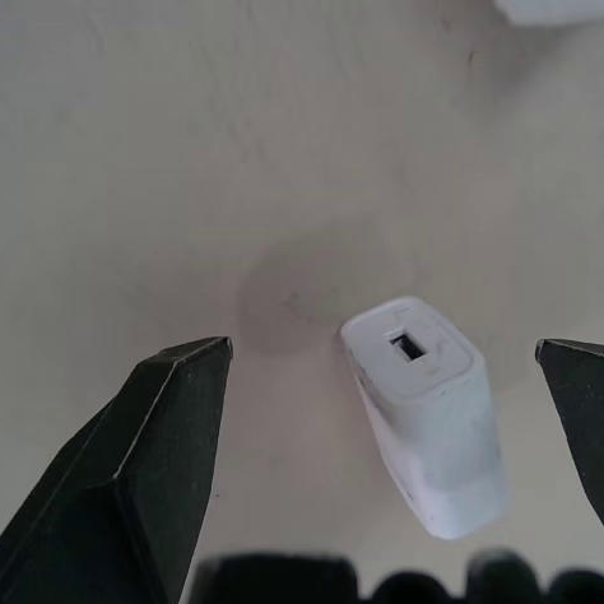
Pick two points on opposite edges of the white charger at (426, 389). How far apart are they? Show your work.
Actual span ~ 5.8 cm
Opposite edges: (395, 300), (475, 530)
Span in the image = sqrt((475 - 395)**2 + (530 - 300)**2) = 244 px
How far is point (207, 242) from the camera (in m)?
0.112
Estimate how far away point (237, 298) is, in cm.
12.0
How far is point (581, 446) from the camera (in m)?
0.091
